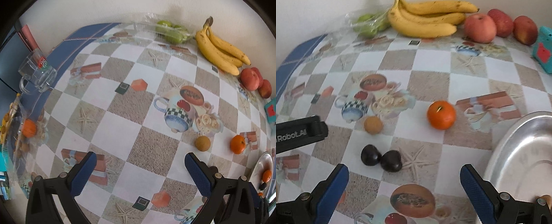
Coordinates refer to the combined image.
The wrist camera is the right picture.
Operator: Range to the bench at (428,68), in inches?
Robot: 9.9 in
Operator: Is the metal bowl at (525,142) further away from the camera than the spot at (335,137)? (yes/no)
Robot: No
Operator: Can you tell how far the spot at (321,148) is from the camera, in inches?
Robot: 7.9 in
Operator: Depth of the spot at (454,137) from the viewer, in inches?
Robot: 7.2 in
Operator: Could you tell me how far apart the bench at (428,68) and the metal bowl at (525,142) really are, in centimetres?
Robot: 19.6 cm
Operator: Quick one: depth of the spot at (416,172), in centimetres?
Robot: 16.7 cm
